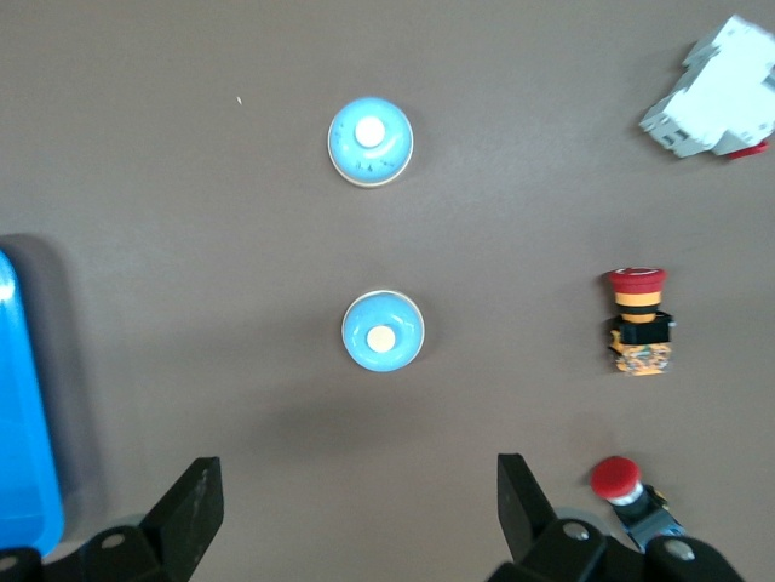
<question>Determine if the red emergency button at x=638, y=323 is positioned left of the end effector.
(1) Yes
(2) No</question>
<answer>2</answer>
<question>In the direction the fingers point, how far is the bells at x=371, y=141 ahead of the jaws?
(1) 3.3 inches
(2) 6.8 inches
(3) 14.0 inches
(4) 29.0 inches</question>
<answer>2</answer>
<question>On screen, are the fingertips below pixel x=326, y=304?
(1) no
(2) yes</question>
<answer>2</answer>
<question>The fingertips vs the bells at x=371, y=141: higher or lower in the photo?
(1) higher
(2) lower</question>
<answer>2</answer>
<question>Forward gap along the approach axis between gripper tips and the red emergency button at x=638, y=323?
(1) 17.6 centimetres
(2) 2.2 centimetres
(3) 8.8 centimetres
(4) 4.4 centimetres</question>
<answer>1</answer>
